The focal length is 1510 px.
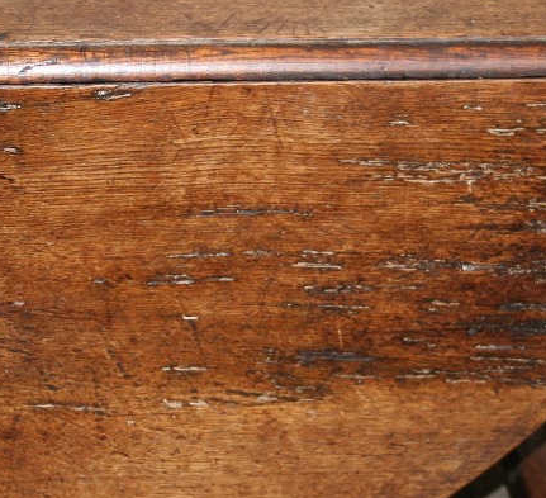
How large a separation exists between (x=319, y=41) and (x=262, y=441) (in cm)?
39

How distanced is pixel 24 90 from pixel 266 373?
34cm

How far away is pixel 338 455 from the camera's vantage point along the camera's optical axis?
1378 millimetres

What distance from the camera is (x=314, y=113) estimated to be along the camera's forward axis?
46.6 inches

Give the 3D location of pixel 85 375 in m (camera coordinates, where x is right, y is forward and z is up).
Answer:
(-0.16, 1.30, -0.11)

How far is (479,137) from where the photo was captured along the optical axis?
1211mm

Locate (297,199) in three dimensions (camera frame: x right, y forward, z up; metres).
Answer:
(0.02, 1.23, 0.04)

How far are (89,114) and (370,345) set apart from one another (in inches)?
13.0

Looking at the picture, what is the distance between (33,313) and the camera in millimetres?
1264

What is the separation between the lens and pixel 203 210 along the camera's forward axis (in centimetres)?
123

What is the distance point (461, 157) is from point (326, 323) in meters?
0.19

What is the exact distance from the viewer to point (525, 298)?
1308mm

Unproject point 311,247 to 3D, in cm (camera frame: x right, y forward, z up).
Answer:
(3, 126, 0)

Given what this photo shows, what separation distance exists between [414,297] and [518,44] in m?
0.24

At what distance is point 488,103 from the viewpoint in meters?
1.19

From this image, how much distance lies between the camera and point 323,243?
4.13 feet

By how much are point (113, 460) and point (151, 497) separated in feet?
0.18

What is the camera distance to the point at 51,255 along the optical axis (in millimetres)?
1234
